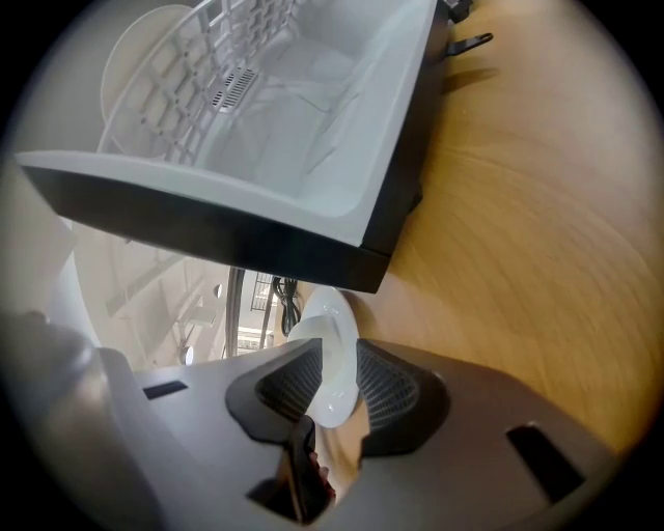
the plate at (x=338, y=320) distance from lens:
14 centimetres.
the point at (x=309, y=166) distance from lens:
19 centimetres.
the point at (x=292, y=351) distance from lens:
8 centimetres.
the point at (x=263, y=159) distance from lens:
20 centimetres.
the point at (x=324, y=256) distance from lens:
6 centimetres.
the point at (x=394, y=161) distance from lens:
6 centimetres.
